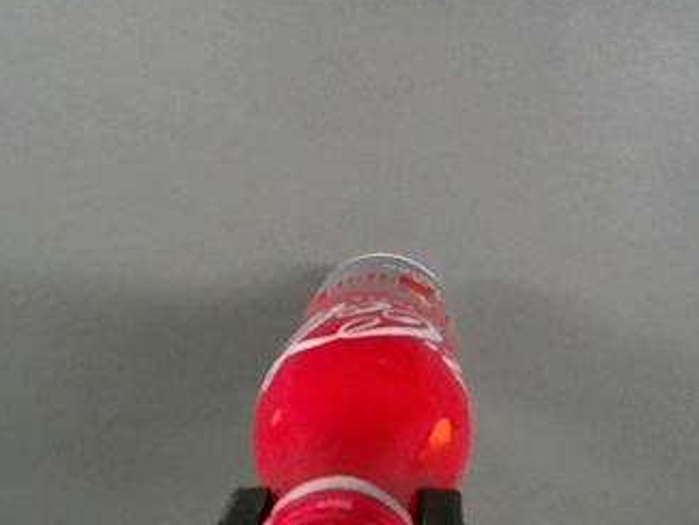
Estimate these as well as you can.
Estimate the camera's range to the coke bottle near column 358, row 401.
Somewhere near 18 centimeters.

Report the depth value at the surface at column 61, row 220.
Its depth is about 38 centimeters.

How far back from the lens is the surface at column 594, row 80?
Looks like 36 centimeters.

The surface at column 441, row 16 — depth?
Looks like 36 centimeters.

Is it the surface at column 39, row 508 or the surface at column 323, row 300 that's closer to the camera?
The surface at column 323, row 300.

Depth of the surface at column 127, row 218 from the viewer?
About 38 centimeters from the camera.

